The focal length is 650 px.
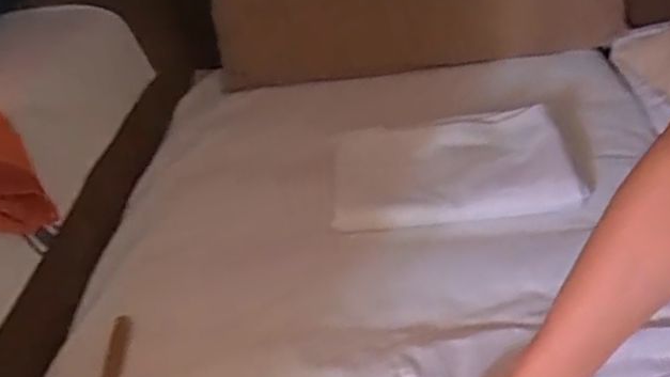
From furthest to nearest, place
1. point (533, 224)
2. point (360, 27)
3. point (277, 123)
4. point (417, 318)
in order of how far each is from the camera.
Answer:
point (360, 27) → point (277, 123) → point (533, 224) → point (417, 318)

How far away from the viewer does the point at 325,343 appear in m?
0.72

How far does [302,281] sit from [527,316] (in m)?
0.27

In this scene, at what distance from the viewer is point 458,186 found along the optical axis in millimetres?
906

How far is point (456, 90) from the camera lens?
1136 millimetres

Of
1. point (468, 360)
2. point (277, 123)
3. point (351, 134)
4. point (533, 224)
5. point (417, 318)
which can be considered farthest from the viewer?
point (277, 123)

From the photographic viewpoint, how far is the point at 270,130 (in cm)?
110.9

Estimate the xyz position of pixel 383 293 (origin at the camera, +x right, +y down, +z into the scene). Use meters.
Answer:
(0.057, 0.125, 0.780)

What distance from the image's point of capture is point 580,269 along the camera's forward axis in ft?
1.67

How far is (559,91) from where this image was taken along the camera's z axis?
1124 millimetres

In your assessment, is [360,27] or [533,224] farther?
[360,27]

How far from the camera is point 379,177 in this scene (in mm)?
923

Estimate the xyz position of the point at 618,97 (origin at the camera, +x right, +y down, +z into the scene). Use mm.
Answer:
(471, -151, 1089)

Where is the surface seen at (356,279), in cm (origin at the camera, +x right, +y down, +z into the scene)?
(2.6, 11.1, 79.9)

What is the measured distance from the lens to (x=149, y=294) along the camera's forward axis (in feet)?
2.57

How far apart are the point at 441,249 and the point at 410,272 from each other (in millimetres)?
61

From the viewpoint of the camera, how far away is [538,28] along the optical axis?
1.27m

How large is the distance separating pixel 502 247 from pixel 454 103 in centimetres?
37.6

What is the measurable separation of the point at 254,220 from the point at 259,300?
0.15 metres

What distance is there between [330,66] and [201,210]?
51.7 centimetres

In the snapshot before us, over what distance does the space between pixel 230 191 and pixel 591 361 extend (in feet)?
1.94

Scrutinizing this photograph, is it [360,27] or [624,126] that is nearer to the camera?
[624,126]

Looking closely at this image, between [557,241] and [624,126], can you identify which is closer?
[557,241]
